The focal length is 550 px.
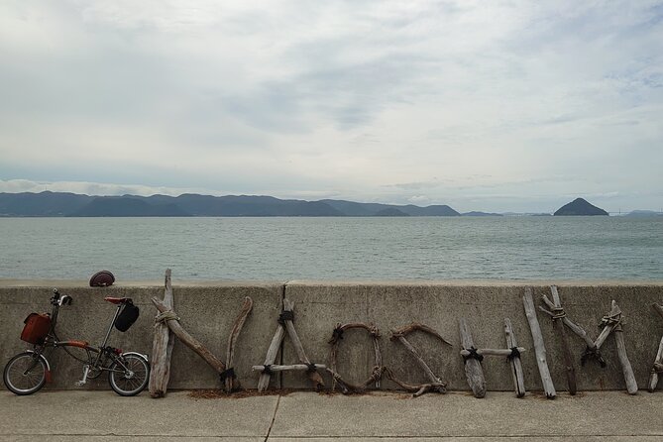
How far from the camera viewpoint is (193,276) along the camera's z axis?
145 ft

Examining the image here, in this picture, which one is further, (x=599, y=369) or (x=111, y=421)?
(x=599, y=369)

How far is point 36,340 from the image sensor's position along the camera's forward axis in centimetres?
636

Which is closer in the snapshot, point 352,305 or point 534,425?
point 534,425

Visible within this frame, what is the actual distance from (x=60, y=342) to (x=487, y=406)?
16.1ft

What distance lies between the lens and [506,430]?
17.1 feet

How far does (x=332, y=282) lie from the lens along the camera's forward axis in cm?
711

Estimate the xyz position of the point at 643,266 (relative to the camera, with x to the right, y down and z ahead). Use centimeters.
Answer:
(2777, 401, 4897)

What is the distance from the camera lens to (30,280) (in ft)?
25.0

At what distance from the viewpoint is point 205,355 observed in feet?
21.3

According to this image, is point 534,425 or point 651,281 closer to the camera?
point 534,425

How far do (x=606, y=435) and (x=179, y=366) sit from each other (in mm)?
4640

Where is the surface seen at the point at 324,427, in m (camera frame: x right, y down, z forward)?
(-0.07, 1.99, 5.31)

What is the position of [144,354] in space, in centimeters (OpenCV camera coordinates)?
(-230, 164, 677)

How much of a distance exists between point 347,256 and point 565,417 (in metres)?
56.5

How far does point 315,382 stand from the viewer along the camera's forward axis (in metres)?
6.44

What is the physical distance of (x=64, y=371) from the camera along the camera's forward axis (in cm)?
664

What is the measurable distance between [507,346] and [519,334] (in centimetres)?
27

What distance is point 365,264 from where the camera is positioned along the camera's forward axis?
52656mm

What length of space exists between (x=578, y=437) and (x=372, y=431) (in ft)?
6.15

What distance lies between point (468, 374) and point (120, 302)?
4.18m
